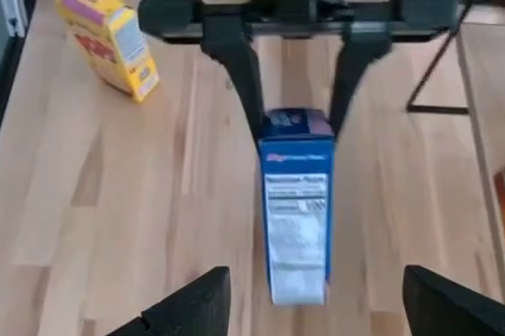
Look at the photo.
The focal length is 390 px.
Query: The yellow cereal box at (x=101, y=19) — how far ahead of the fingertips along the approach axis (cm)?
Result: 33.3 centimetres
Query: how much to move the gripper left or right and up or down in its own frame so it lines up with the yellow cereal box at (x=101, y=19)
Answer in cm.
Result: left 19.5 centimetres, then up 10.4 centimetres
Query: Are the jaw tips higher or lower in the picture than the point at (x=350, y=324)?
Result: higher
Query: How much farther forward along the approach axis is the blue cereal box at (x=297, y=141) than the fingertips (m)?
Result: 0.126 metres
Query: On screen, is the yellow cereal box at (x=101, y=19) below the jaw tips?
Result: no
